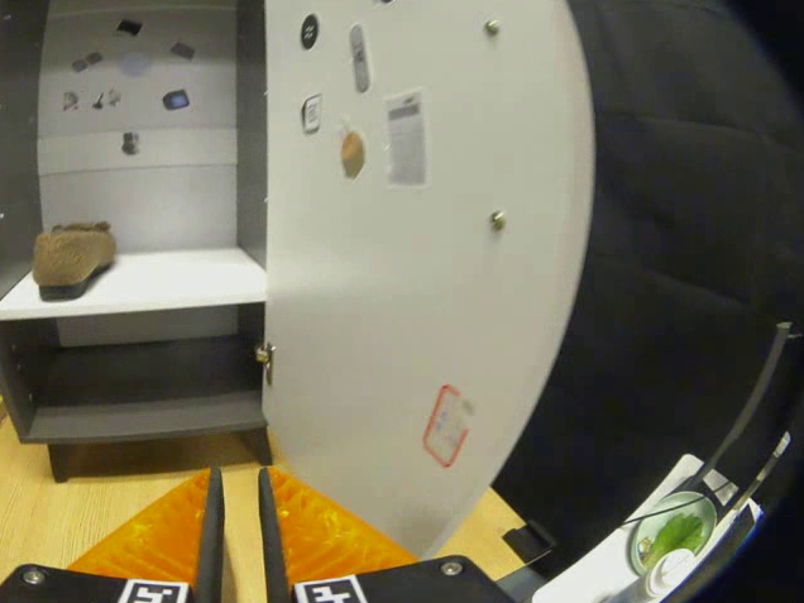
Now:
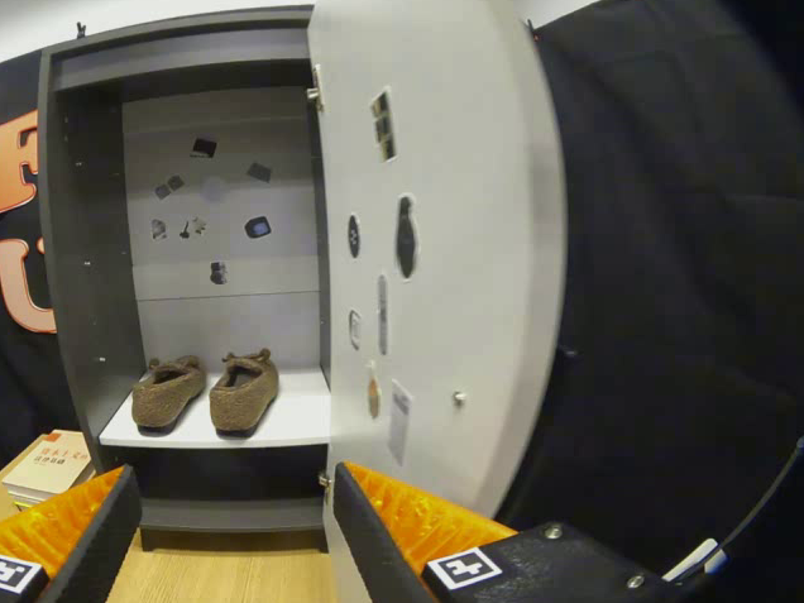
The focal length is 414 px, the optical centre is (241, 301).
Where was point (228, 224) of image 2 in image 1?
[145, 96]
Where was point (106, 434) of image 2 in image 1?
[3, 306]
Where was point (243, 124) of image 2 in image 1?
[170, 10]
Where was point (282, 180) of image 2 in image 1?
[205, 58]
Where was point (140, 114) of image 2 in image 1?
[68, 0]
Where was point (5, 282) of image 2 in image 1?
out of view
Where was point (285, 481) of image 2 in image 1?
[209, 367]
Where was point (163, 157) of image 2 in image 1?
[85, 35]
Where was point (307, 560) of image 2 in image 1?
[248, 466]
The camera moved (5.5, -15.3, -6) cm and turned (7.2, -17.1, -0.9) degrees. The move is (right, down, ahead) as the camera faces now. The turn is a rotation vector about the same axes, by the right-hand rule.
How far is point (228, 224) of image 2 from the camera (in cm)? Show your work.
In image 1: (145, 96)
Lens distortion: too large to triangulate
Depth by eye ≈ 72.3 cm
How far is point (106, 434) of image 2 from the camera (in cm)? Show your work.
In image 1: (3, 306)
Lens distortion: too large to triangulate
Depth by eye ≈ 53.5 cm
